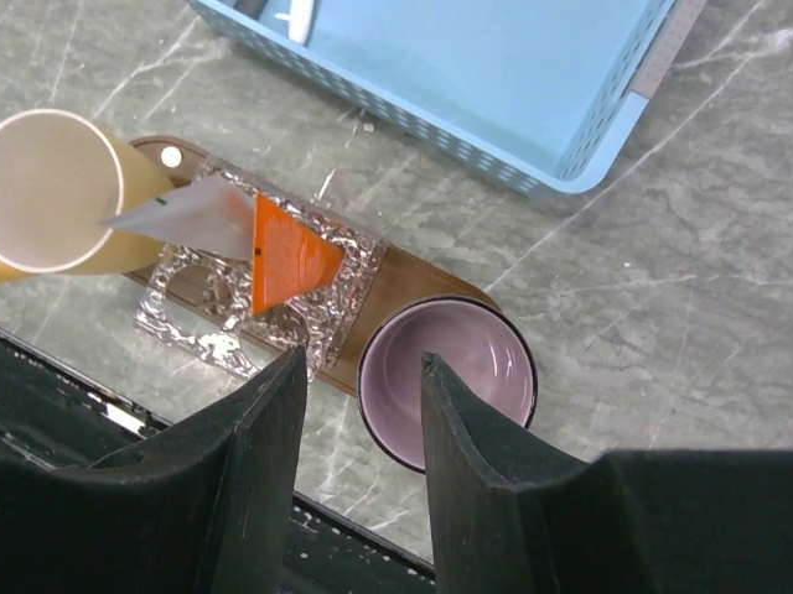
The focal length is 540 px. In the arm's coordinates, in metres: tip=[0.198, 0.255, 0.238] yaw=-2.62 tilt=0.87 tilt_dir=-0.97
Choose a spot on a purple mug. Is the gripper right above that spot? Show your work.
Purple mug: pixel (450, 327)
Where the gripper would land: (396, 331)
Offset right in the picture: about 0.029 m
Offset up in the picture: about -0.003 m
Picture right, in the arm's axes = (cos(yaw), sin(yaw)) = (cos(-2.62), sin(-2.62)) = (-0.867, -0.498)
Picture up, in the arm's axes = (-sin(yaw), cos(yaw)) = (0.498, -0.867)
Move = offset right * picture right + offset up * picture up = 0.029 * (-0.867, -0.498) + (-0.003) * (0.498, -0.867) = (-0.027, -0.012) m
Goal = tip + move = (0.198, 0.255) + (-0.027, -0.012) = (0.171, 0.243) m
Length of the move = sqrt((-0.027)^2 + (-0.012)^2) = 0.030 m
Lined up (within 0.02 m)? 0.030 >= 0.02, so no
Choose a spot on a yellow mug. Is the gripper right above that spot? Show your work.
Yellow mug: pixel (60, 176)
Where the gripper would land: (396, 331)
Offset right in the picture: about -0.193 m
Offset up in the picture: about 0.086 m
Picture right, in the arm's axes = (cos(yaw), sin(yaw)) = (cos(-2.62), sin(-2.62)) = (-0.867, -0.498)
Picture up, in the arm's axes = (-sin(yaw), cos(yaw)) = (0.498, -0.867)
Move = offset right * picture right + offset up * picture up = -0.193 * (-0.867, -0.498) + 0.086 * (0.498, -0.867) = (0.210, 0.022) m
Goal = tip + move = (0.198, 0.255) + (0.210, 0.022) = (0.408, 0.277) m
Length of the move = sqrt(0.210^2 + 0.022^2) = 0.211 m
Lined up (within 0.02 m)? 0.211 >= 0.02, so no
